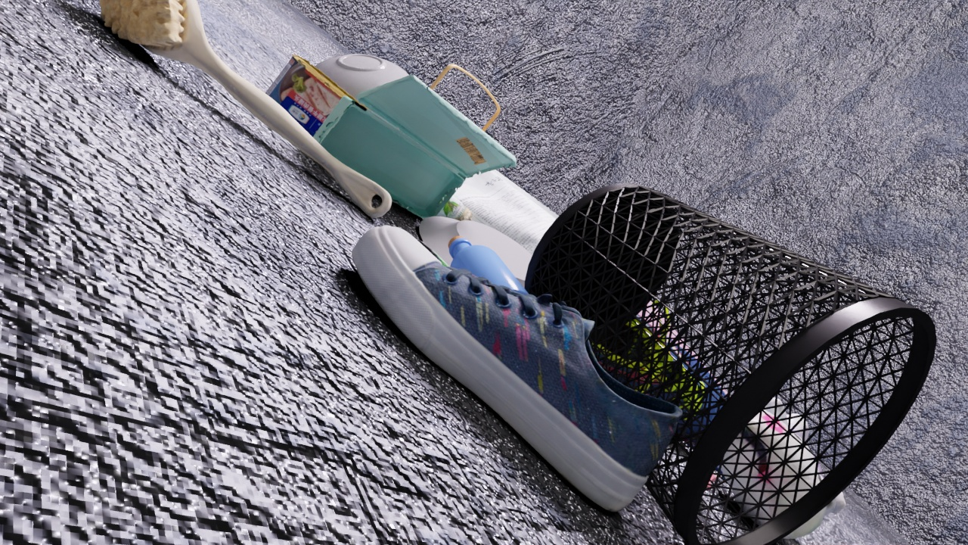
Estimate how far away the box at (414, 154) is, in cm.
69.7
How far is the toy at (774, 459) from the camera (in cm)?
73.8
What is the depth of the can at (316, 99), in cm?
70.5
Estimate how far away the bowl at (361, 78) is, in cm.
79.4
